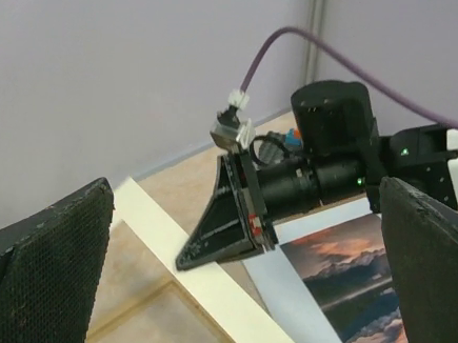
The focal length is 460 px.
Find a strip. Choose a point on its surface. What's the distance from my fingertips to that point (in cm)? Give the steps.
Where the fingertips would meet: pixel (246, 189), depth ≈ 14.9 cm
Strip: pixel (243, 320), depth ≈ 39.9 cm
Forward = object depth − fingertip depth = 39.9 − 14.9 = 25.0 cm
Right of the fingertips ≈ -0.3 cm
Down from the fingertips ≈ 14.8 cm
Distance = √(forward² + right² + down²) = √(25.0² + (-0.3)² + 14.8²) = 29.1 cm
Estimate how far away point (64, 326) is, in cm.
10.9
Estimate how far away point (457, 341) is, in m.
0.093
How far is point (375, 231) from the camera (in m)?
0.794
